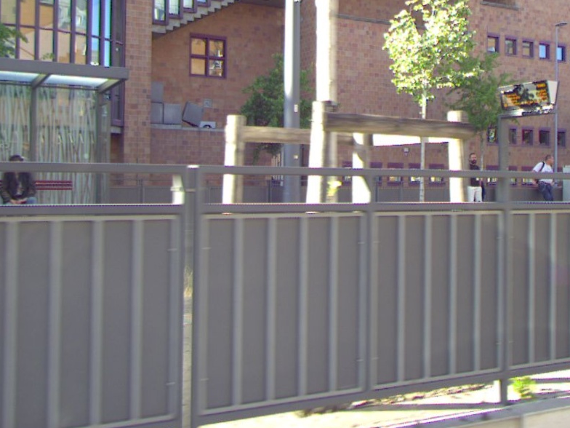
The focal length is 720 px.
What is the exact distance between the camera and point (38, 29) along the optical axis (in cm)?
2676

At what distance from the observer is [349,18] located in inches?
1236

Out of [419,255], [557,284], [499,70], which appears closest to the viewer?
[419,255]

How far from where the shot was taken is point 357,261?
2747 mm

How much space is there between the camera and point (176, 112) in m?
28.9

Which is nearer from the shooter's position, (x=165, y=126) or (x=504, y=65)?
(x=165, y=126)

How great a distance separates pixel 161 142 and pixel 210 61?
19.6ft

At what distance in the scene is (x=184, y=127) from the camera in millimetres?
29126

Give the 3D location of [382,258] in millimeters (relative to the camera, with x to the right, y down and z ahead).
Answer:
(380, 163, 2785)

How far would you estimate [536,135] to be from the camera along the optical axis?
41.6 meters

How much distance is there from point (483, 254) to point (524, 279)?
26 cm

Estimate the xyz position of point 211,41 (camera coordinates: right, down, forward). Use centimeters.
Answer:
(-377, -850, 3623)

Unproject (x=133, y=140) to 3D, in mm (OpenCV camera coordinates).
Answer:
(-5744, -2695, 27209)

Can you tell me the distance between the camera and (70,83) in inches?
534

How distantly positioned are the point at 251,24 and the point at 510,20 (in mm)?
13473

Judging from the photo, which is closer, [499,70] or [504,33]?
[499,70]

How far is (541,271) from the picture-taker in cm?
319

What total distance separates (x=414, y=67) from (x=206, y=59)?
20742mm

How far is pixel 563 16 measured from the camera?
124 ft

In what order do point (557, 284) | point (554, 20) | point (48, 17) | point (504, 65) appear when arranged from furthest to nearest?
point (504, 65)
point (554, 20)
point (48, 17)
point (557, 284)

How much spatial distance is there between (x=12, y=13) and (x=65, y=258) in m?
15.7

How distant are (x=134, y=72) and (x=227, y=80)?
6.46 m

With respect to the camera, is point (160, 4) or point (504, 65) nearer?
point (160, 4)
